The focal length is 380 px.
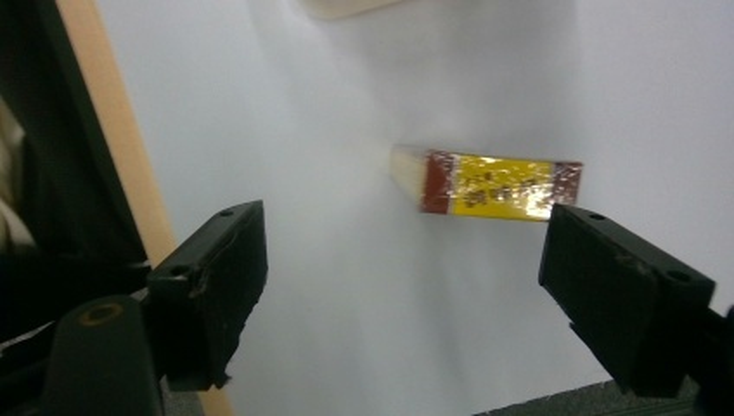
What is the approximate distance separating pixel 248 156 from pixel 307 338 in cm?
13.9

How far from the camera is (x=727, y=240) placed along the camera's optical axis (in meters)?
0.275

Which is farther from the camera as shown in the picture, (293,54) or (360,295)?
(360,295)

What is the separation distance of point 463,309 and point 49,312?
15.15 inches

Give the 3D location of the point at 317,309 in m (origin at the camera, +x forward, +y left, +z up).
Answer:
(0.275, 0.036, -0.074)

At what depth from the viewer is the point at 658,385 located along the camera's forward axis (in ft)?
0.225

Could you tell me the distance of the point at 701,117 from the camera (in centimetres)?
25.9

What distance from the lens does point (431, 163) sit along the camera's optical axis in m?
0.136

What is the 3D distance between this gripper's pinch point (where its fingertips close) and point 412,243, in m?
0.160

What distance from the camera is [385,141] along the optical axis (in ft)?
0.841

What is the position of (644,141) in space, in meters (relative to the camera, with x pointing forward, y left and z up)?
(0.261, -0.195, 0.046)

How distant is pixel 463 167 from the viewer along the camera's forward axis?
0.451 feet

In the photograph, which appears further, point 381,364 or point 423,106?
point 381,364

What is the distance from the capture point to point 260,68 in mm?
247

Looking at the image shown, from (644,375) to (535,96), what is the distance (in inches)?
8.78

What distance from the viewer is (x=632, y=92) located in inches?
10.04

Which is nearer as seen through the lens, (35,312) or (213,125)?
(213,125)

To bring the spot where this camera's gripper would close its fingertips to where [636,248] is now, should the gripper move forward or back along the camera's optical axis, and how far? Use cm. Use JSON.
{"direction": "back", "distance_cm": 4.0}

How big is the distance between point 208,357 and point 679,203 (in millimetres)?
326

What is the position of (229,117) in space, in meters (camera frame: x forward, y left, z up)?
(0.251, 0.092, 0.061)

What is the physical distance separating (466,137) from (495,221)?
6.3 centimetres

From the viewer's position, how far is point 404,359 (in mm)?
284

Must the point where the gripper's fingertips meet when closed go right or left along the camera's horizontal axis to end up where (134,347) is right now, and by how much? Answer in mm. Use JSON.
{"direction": "left", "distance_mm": 42}

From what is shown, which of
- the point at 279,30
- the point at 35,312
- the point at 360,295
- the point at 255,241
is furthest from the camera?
the point at 35,312

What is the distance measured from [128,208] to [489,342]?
1.039 feet

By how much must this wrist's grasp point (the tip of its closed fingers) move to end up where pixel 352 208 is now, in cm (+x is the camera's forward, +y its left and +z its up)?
(15.1, 1.9, 0.6)

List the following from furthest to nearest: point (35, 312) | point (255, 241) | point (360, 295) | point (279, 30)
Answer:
point (35, 312)
point (360, 295)
point (279, 30)
point (255, 241)
